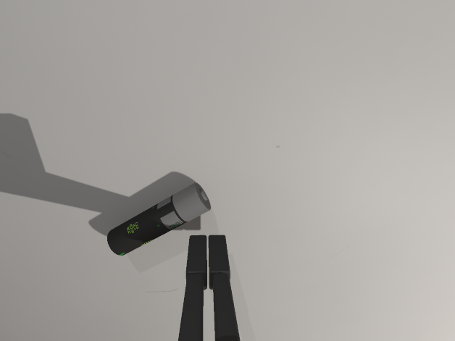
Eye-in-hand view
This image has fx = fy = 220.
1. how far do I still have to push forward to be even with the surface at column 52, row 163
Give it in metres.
The surface at column 52, row 163 is 0.016 metres ahead.
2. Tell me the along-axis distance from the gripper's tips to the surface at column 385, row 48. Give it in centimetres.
1.3 centimetres ahead.
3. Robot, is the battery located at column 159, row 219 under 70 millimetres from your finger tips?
yes
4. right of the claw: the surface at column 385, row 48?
yes
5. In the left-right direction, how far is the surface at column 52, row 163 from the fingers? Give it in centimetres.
Best guess: 9.1 centimetres to the left.
